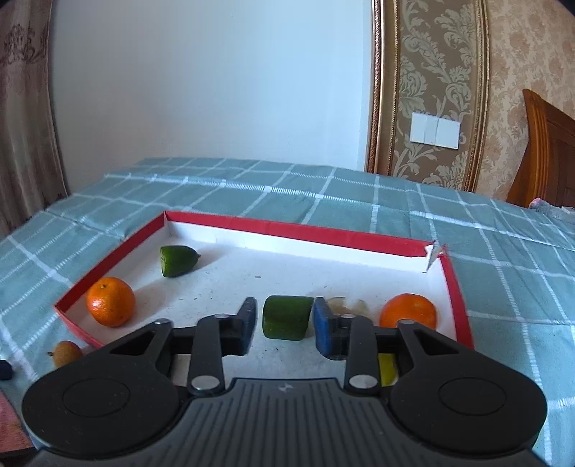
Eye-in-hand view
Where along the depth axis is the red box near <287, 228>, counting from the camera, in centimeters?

Estimated at 27.8 centimeters.

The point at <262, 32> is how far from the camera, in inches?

24.7 inches.

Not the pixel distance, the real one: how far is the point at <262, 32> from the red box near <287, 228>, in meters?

~0.705 meters

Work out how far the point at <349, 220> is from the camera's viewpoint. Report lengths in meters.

0.361 meters or so.

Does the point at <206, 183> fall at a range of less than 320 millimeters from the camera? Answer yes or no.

no

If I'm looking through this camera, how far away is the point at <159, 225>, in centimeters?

Approximately 29.9 centimeters.

